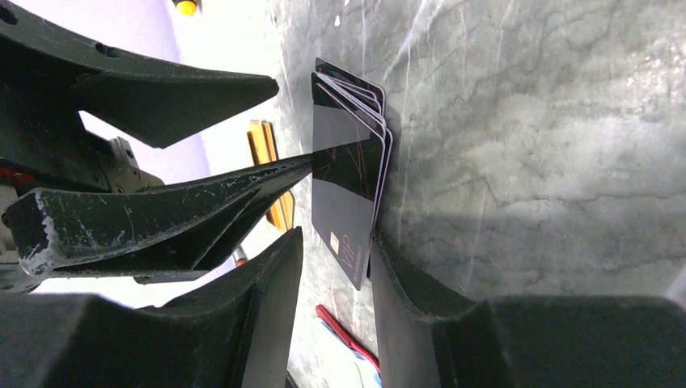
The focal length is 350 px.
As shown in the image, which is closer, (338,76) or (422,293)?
(422,293)

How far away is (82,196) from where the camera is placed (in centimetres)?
10.4

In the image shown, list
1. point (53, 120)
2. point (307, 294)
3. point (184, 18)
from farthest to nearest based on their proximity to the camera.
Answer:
point (184, 18)
point (307, 294)
point (53, 120)

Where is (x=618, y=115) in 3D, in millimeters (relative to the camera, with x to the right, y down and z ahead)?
(48, -14, 63)

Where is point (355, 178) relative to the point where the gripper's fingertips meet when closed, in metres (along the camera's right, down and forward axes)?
(0.008, -0.025, 0.002)

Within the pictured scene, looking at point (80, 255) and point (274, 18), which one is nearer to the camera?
point (80, 255)

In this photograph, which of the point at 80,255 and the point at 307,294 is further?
the point at 307,294

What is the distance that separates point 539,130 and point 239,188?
11.5 centimetres

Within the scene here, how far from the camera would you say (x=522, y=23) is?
0.073m

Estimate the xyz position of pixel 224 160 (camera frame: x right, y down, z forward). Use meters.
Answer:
(-0.169, -0.043, 0.475)

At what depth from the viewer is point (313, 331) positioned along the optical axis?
0.973 feet

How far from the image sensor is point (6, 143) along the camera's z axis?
105 millimetres

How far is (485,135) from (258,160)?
0.729ft

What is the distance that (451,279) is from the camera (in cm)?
11.7

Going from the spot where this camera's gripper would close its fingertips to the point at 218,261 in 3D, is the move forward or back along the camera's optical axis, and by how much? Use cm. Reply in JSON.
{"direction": "forward", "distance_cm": 3.2}

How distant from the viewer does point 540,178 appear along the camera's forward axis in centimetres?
7.9

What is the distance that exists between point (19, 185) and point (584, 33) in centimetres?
15.7

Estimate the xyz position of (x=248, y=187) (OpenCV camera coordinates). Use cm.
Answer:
(-4.4, -0.2, 15.3)

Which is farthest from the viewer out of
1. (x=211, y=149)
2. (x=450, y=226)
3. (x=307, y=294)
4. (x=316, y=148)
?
(x=211, y=149)

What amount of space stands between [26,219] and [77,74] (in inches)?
2.71

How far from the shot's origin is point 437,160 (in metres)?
0.108

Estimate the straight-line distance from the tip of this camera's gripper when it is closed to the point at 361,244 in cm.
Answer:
1.9

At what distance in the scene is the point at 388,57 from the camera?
115 mm

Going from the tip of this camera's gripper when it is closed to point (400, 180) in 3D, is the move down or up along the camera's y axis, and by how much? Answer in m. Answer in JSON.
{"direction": "up", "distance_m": 0.023}

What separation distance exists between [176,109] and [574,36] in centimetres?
16.9

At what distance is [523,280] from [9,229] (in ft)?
0.474

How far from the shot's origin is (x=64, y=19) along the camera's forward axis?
22.17 inches
